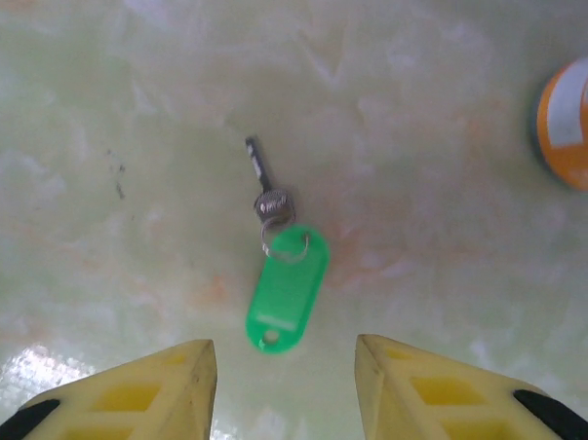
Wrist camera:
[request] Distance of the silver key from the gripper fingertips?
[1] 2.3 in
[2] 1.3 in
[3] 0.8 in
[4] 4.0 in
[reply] [1]
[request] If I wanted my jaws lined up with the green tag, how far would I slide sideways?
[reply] 0.1 in to the right
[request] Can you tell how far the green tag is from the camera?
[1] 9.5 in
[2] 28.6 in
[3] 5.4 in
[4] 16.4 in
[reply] [3]
